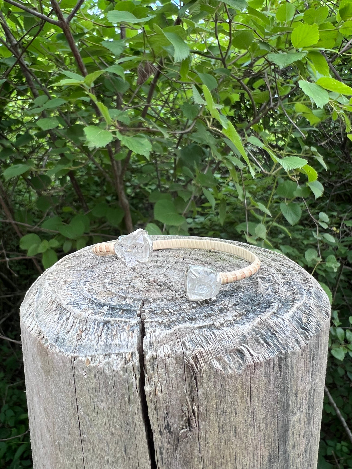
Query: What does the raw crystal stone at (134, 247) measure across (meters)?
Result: 0.013
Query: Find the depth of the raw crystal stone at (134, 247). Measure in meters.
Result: 0.187
